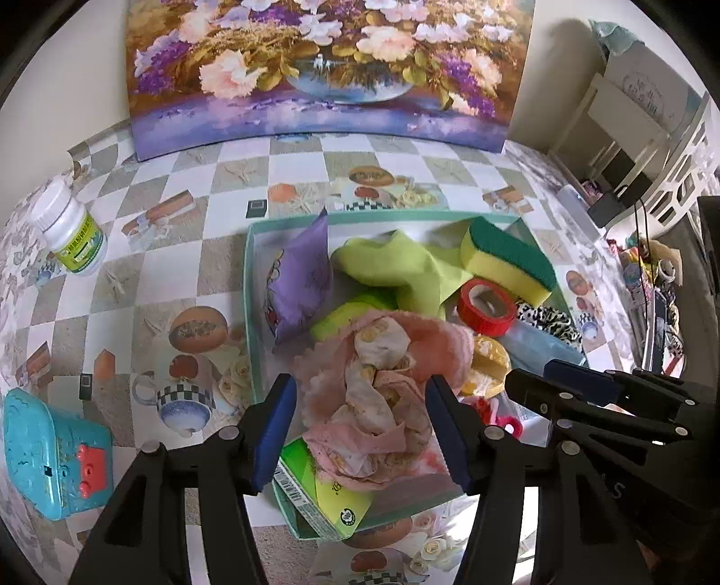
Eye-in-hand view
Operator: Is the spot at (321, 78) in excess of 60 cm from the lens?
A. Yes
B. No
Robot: B
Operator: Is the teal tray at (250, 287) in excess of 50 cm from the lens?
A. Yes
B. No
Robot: B
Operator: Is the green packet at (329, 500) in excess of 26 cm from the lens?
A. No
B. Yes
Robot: A
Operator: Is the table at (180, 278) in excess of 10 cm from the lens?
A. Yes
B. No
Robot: A
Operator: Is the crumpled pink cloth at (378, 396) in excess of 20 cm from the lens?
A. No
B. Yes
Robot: A
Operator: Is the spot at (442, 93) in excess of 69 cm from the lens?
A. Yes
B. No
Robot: B
